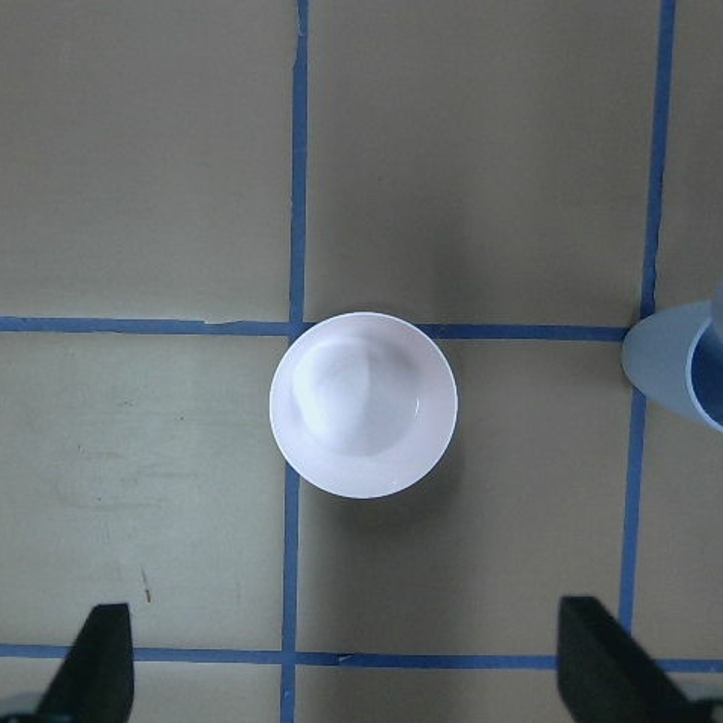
Q: does the tool need to go right to center on the blue cup at pixel (678, 360)
A: Yes.
Q: In the camera on the hand, the blue cup at pixel (678, 360) is how much up or down from the gripper center line? I need it in cm.
A: 3.5 centimetres up.
Q: Is the blue cup at pixel (678, 360) still farther away than 30 centimetres along the line the tool tip is pointing?
A: No.
